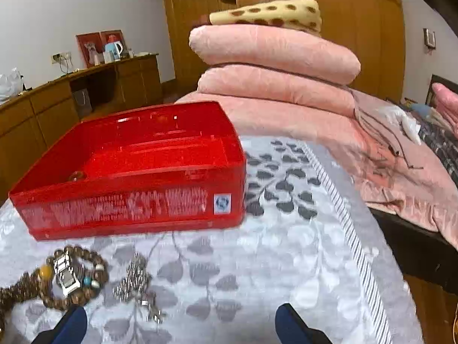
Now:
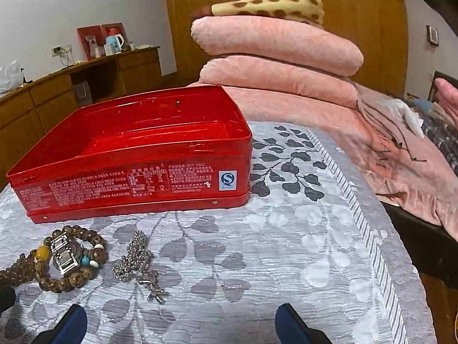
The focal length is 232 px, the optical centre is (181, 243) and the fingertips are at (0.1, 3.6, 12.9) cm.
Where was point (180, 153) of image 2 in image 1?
[176, 178]
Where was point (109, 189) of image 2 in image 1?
[108, 211]
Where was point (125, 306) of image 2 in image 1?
[126, 325]
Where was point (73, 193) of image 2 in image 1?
[74, 213]
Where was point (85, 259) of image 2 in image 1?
[86, 279]
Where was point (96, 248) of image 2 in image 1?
[97, 269]
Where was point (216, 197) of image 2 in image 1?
[211, 219]
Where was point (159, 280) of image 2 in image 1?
[156, 300]
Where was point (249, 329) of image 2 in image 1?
out of view
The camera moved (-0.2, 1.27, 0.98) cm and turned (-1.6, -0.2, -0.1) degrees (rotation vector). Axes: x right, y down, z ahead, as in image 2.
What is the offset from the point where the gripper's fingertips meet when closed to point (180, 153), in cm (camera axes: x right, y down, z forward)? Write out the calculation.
Same point in image 1: (176, 178)
Lens distortion: too large to triangulate
Depth by eye ≈ 16.7 cm
Right of the camera ≈ -0.1 cm
Down from the camera ≈ -6.8 cm
Offset = (right, down, depth) − fingertips = (-0.1, -6.8, 16.7) − (0.1, 3.6, 12.9) = (-0.2, -10.4, 3.8) cm
Between the fingers? no
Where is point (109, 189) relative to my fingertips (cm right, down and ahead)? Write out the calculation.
Same point in image 1: (108, 211)
Lens distortion: too large to triangulate
Depth by eye ≈ 19.4 cm
Right of the camera ≈ -6.4 cm
Down from the camera ≈ -4.8 cm
Offset = (right, down, depth) − fingertips = (-6.4, -4.8, 19.4) − (0.1, 3.6, 12.9) = (-6.5, -8.4, 6.5) cm
Between the fingers? no
